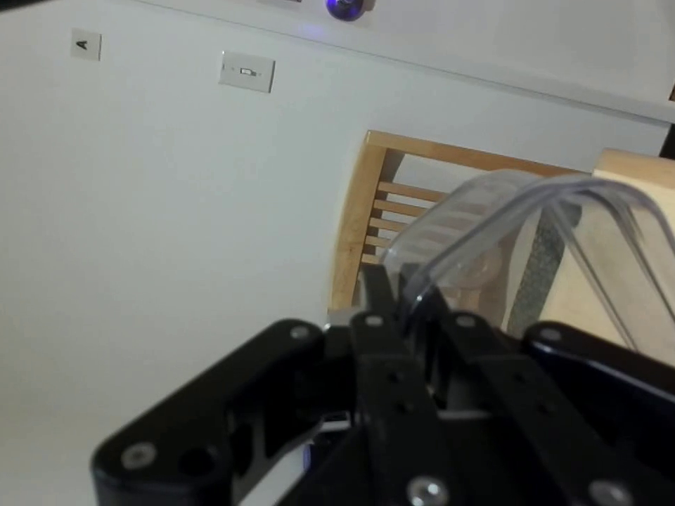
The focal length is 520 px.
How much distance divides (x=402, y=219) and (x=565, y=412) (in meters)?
1.195

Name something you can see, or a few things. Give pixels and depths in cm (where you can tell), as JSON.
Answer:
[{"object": "clear rectangular plastic bowl", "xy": [526, 203]}, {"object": "wooden chair", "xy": [356, 211], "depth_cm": 123.8}]

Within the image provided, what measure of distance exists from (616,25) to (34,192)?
4.898ft

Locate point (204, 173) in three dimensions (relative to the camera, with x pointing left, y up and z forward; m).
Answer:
(0.305, 0.182, 1.159)

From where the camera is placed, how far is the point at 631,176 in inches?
21.69

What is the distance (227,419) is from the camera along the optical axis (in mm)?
93

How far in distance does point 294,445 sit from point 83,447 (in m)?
1.296

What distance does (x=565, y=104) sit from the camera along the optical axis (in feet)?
4.121

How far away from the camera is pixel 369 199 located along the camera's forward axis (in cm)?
123.1

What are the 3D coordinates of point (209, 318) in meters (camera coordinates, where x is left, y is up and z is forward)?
(0.323, -0.163, 1.275)

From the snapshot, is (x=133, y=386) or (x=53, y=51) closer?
(x=53, y=51)

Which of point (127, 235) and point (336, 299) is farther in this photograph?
point (336, 299)

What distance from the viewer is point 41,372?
1.242m

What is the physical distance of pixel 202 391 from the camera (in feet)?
0.326

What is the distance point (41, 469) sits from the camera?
1.106 meters

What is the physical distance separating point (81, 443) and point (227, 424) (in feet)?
4.355

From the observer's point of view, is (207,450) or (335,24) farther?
(335,24)

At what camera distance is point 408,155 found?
4.014ft
